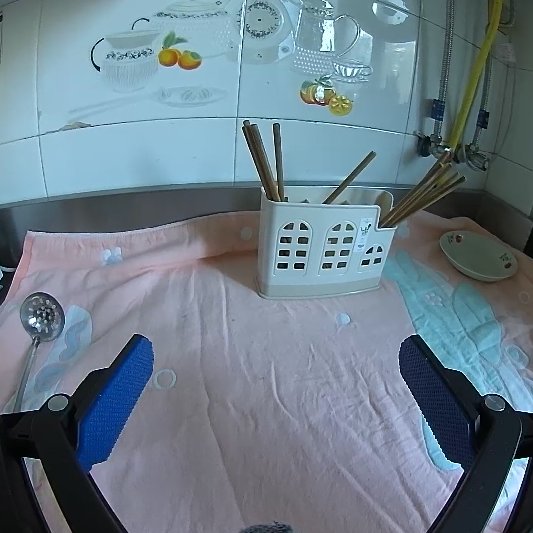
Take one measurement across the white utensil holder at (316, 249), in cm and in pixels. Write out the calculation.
Real size ≈ 15.4 cm
Opposite edges: (325, 295), (327, 186)
Size in pixels = √((327 − 325)² + (295 − 186)²) = 109 px
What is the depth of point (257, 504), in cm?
18.3
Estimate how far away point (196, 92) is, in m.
0.402
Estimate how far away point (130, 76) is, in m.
0.357
